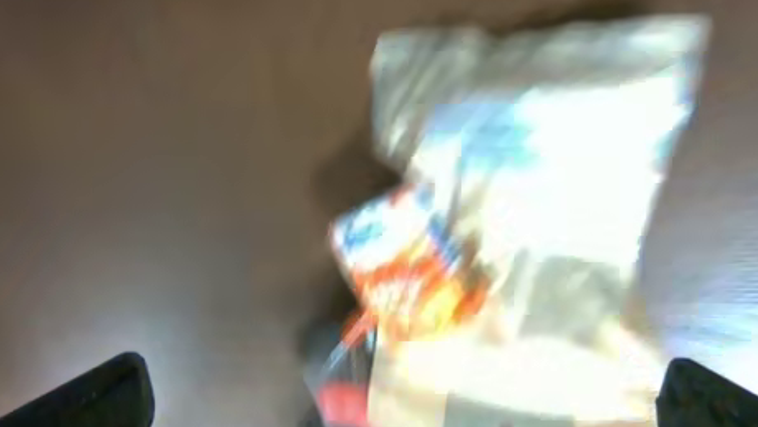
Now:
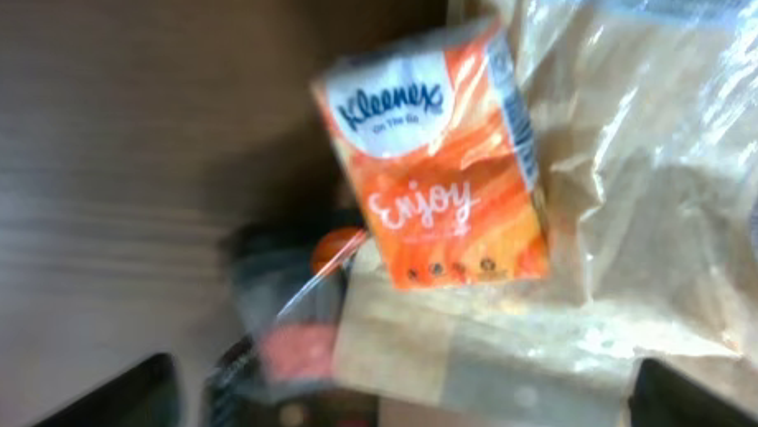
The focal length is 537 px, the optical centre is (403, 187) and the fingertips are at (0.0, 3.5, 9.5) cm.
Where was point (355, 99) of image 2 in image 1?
[347, 230]
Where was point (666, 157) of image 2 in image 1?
[546, 250]
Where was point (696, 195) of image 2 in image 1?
[580, 272]
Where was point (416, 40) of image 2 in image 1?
[377, 194]
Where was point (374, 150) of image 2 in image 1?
[361, 259]
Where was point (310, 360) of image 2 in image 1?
[351, 411]
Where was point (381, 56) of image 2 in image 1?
[359, 206]
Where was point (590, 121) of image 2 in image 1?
[482, 230]
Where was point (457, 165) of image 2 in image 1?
[407, 262]
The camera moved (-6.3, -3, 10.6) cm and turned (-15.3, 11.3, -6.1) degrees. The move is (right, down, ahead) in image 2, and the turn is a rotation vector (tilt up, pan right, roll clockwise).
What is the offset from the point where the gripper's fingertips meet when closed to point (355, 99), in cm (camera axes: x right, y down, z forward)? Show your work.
Same point in image 1: (347, 230)
Lens distortion: small
Without the rotation = (347, 230) rotated by (15.3, -11.3, 6.1) degrees = (237, 71)
Disparity in x = 237 - 355 = -118 px
Pixels from centre = 237 - 403 = -166 px
Depth = (focal length · move right - pixels from centre · move ahead) / disparity = (537 · (-6.3) - (-166) · 10.6) / (-118) = (-3383.1 - (-1759.6)) / (-118) = -1623.5 / (-118) = 13.8 cm
Right of the camera = (x - centre x) · depth / focal length = (355 - 403) · 13.8 / 537 = -1.2 cm
Down from the camera = (y - centre y) · depth / focal length = (99 - 187) · 13.8 / 537 = -2.3 cm
From the fingertips = (right, down, depth) - fingertips = (-1.2, -2.3, 13.8) - (0.0, 3.5, 9.5) = (-1.2, -5.8, 4.3) cm
Is that point where the fingertips would close? no
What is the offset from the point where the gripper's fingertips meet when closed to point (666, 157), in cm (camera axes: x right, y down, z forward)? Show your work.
Same point in image 1: (546, 250)
Lens distortion: small
Without the rotation = (546, 250) rotated by (15.3, -11.3, 6.1) degrees = (437, 115)
Disparity in x = 437 - 666 = -229 px
Pixels from centre = 437 - 403 = 34 px
Depth = (focal length · move right - pixels from centre · move ahead) / disparity = (537 · (-6.3) - 34 · 10.6) / (-229) = (-3383.1 - 360.4) / (-229) = -3743.5 / (-229) = 16.3 cm
Right of the camera = (x - centre x) · depth / focal length = (666 - 403) · 16.3 / 537 = 8.0 cm
Down from the camera = (y - centre y) · depth / focal length = (157 - 187) · 16.3 / 537 = -0.9 cm
From the fingertips = (right, down, depth) - fingertips = (8.0, -0.9, 16.3) - (0.0, 3.5, 9.5) = (8.0, -4.4, 6.8) cm
Is that point where the fingertips would close? no
